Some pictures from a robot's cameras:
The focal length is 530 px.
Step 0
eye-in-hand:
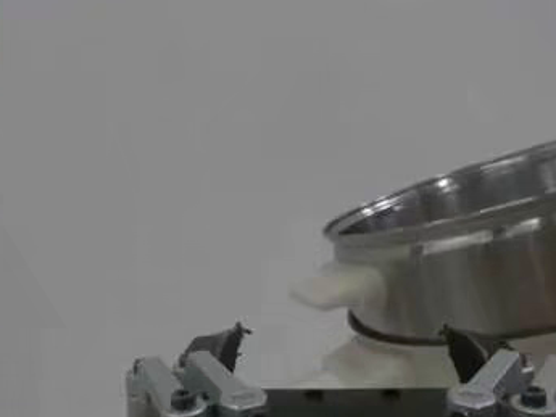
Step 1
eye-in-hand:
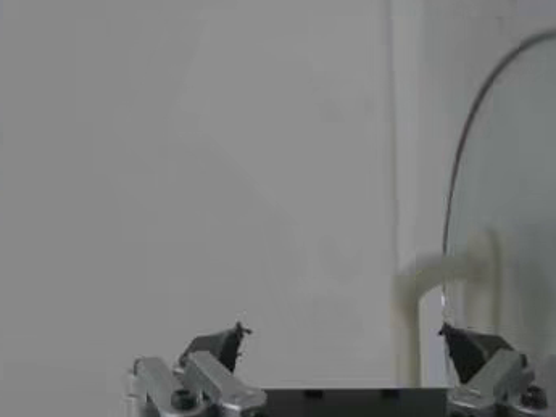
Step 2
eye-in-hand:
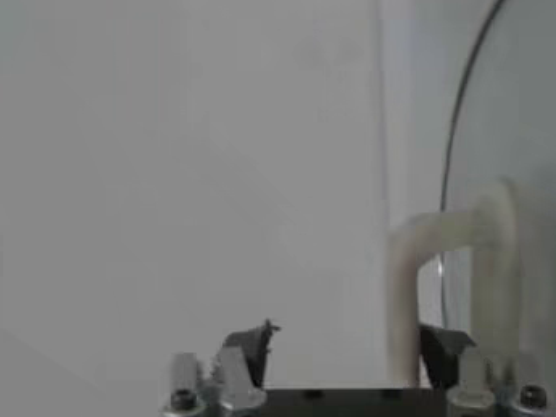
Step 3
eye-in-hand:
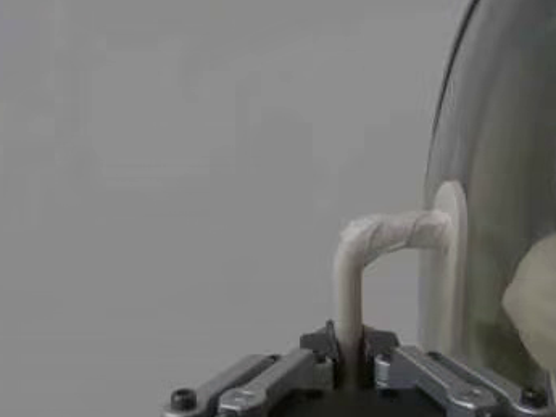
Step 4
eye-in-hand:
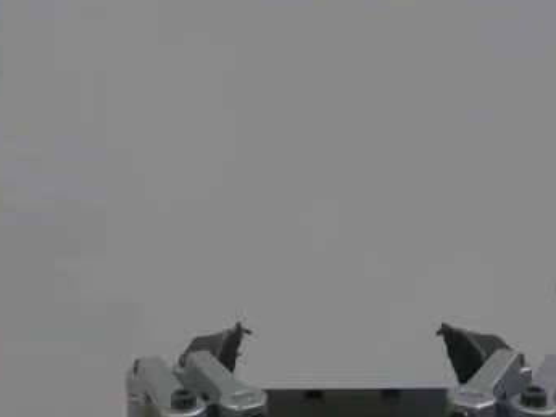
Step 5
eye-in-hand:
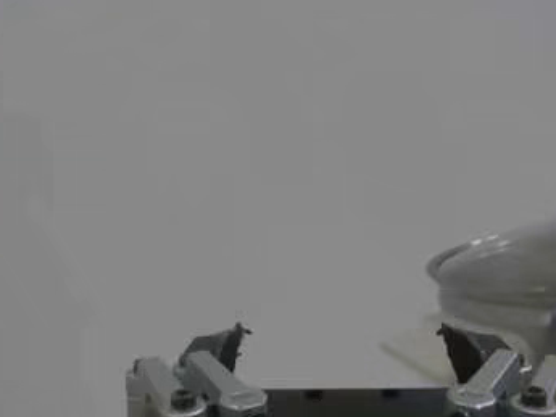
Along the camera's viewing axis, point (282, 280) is 61.9 cm out.
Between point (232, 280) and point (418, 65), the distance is 33.1 cm.
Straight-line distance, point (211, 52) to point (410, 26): 23.1 cm.
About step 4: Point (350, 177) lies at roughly 56.6 cm from the camera.
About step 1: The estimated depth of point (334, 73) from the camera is 58.5 cm.
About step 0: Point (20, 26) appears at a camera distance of 66.0 cm.
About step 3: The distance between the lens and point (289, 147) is 51.6 cm.
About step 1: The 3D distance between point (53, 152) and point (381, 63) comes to 36.2 cm.
